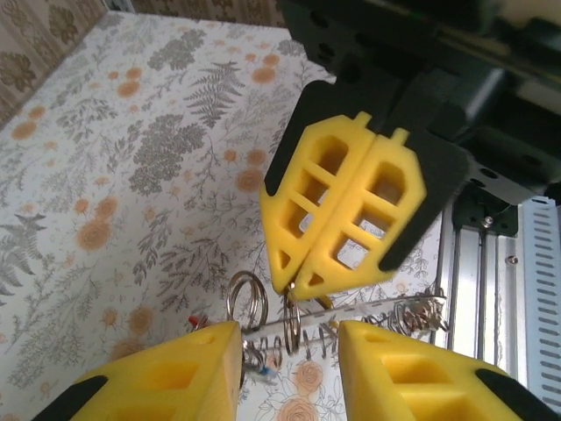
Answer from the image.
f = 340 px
Looking at the spot at pixel [227, 247] and the spot at pixel [184, 381], the camera sits closer to the spot at pixel [184, 381].
Looking at the table at [131, 174] and the spot at pixel [518, 293], the camera sits closer to the spot at pixel [518, 293].
Looking at the spot at pixel [196, 161] and the spot at pixel [89, 86], the camera sits closer to the spot at pixel [196, 161].
A straight line from the spot at pixel [196, 161] to the table at [131, 174] would be 98 mm long.
The actual distance between the spot at pixel [89, 86] and the spot at pixel [227, 247] is close to 428 mm.
From the spot at pixel [145, 101] to the spot at pixel [518, 293] it is 601 mm.
The spot at pixel [235, 149] sits 507 mm from the camera.
